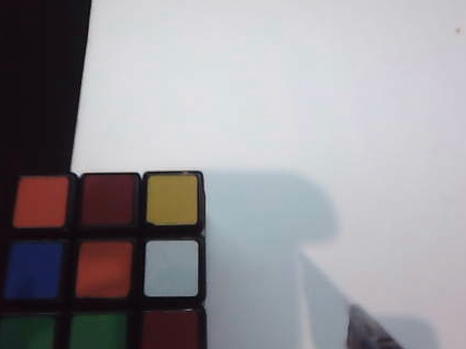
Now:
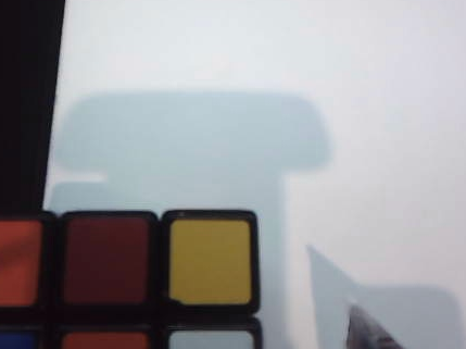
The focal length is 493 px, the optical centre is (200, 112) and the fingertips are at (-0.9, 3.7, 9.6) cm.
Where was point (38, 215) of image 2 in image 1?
[66, 175]
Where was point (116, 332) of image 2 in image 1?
[113, 242]
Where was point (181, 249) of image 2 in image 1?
[154, 192]
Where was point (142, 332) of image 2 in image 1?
[130, 242]
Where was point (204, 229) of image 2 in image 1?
[168, 181]
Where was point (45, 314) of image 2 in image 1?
[70, 232]
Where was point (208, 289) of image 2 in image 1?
[170, 216]
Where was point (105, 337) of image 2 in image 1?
[107, 245]
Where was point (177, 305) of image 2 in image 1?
[151, 226]
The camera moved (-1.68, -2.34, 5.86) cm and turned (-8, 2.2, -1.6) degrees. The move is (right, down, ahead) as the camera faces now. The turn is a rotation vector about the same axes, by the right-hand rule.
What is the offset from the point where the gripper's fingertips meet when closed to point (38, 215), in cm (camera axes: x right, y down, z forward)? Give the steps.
Match in image 1: (66, 175)
Lens distortion: small
With the camera's turn undone = (66, 175) rotated by (8, -2.2, 1.6) degrees = (46, 102)
Shift in y = 102 − 215 = -113 px
Pixels from centre = 102 − 112 = -10 px
Depth = (focal length × move down − pixels from centre × move ahead) ÷ shift = (493 × (-2.34) − (-10) × 5.86) ÷ (-113) = (-1153.62 − (-58.6)) ÷ (-113) = -1095.02 ÷ (-113) = 9.7 cm
Right of the camera = (x − centre x) × depth ÷ focal length = (38 − 200) × 9.7 ÷ 493 = -3.2 cm
Down from the camera = (y − centre y) × depth ÷ focal length = (215 − 112) × 9.7 ÷ 493 = 2.0 cm
Offset = (right, down, depth) − fingertips = (-3.2, 2.0, 9.7) − (-0.9, 3.7, 9.6) = (-2.3, -1.7, 0.1) cm
Between the fingers? maybe
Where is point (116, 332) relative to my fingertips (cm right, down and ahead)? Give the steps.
Match in image 1: (113, 242)
Lens distortion: small
With the camera's turn undone = (113, 242) rotated by (8, -2.2, 1.6) degrees = (93, 169)
Shift in y = 169 − 332 = -163 px
Pixels from centre = 169 − 112 = 57 px
Depth = (focal length × move down − pixels from centre × move ahead) ÷ shift = (493 × (-2.34) − 57 × 5.86) ÷ (-163) = (-1153.62 − 334.02) ÷ (-163) = -1487.64 ÷ (-163) = 9.1 cm
Right of the camera = (x − centre x) × depth ÷ focal length = (116 − 200) × 9.1 ÷ 493 = -1.6 cm
Down from the camera = (y − centre y) × depth ÷ focal length = (332 − 112) × 9.1 ÷ 493 = 4.1 cm
Offset = (right, down, depth) − fingertips = (-1.6, 4.1, 9.1) − (-0.9, 3.7, 9.6) = (-0.7, 0.4, -0.5) cm
Between the fingers? yes
